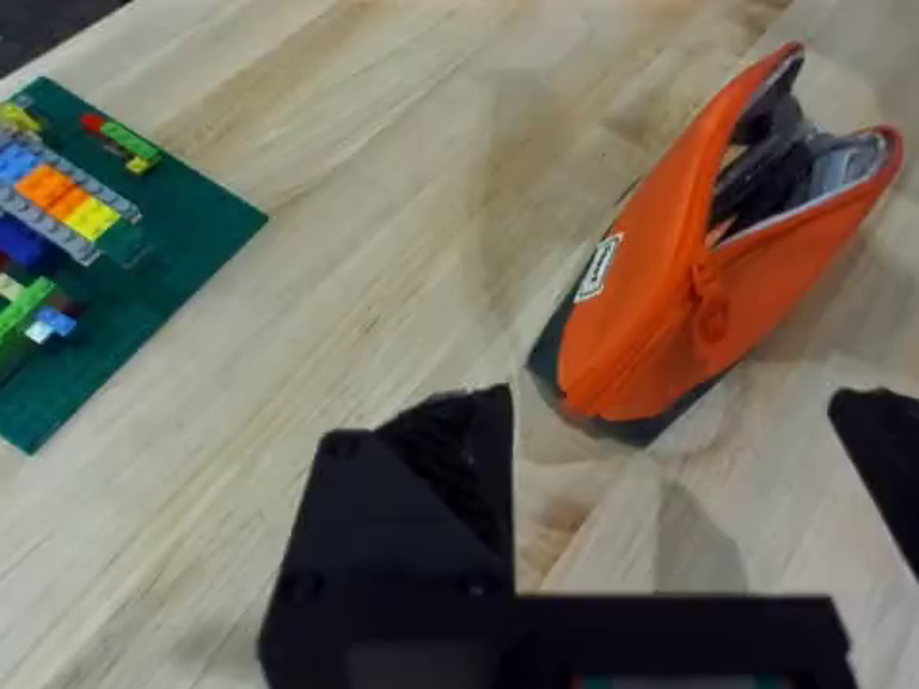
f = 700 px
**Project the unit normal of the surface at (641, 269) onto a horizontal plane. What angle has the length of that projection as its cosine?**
23 degrees.

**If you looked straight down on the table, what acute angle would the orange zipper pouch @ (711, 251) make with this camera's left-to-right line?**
42 degrees.

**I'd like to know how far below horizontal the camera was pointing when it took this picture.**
65 degrees.

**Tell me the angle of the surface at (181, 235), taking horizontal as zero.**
2 degrees.

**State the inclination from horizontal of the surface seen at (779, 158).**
7 degrees.

